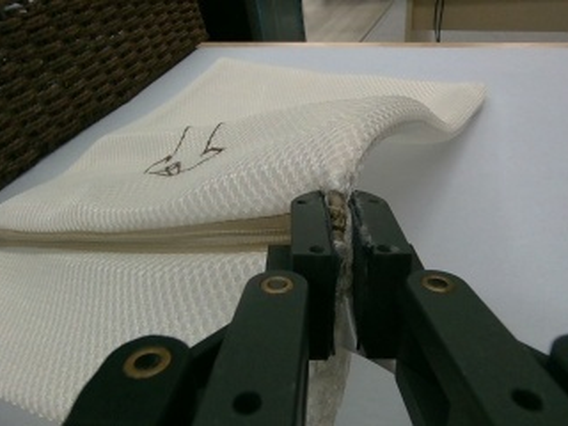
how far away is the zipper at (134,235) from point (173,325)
58 mm.
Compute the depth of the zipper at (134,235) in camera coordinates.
203 mm.
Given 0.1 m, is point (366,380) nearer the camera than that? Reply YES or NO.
NO.
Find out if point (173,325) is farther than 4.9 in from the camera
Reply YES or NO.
YES.
